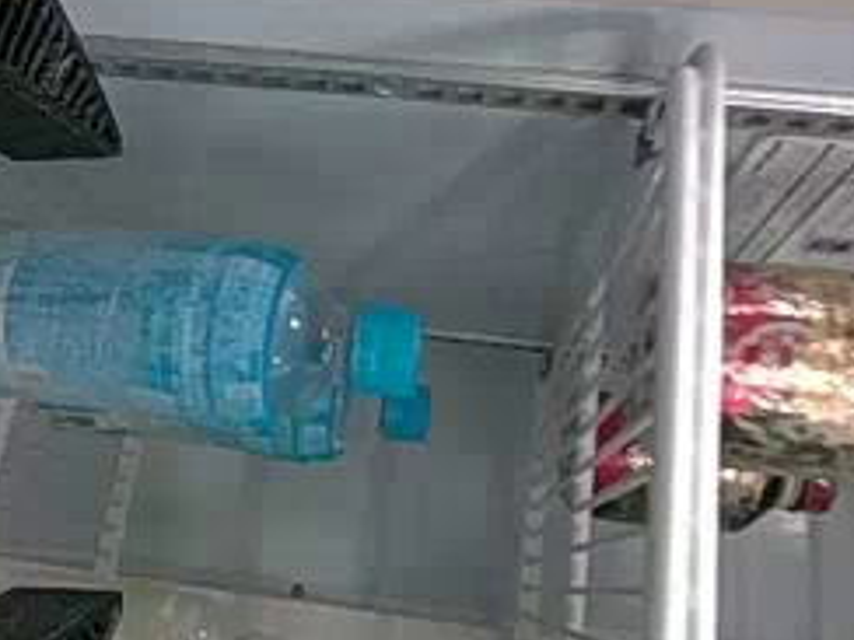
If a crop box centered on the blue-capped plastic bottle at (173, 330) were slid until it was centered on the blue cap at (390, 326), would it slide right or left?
right
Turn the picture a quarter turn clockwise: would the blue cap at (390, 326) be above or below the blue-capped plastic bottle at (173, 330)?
below
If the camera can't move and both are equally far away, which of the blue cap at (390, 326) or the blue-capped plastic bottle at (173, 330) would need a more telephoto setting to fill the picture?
the blue cap
